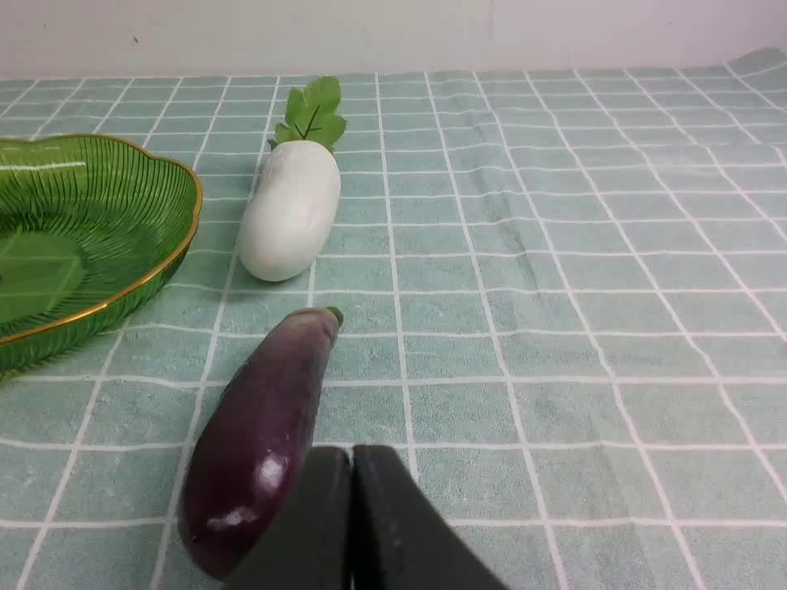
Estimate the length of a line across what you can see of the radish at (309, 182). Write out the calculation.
True size ≈ 4.8 cm
Opposite edges: (264, 166), (340, 193)
Size in pixels = √((340 - 264)² + (193 - 166)²) = 81 px
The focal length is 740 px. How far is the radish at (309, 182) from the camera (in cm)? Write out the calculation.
Distance from the camera = focal length × true size / size in pixels = 740 × 4.8 / 81 = 43.9 cm
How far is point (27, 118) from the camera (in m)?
0.661
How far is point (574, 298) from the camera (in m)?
0.403
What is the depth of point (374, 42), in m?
0.726
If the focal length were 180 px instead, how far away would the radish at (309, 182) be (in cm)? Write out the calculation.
Distance from the camera = focal length × true size / size in pixels = 180 × 4.8 / 81 = 10.7 cm
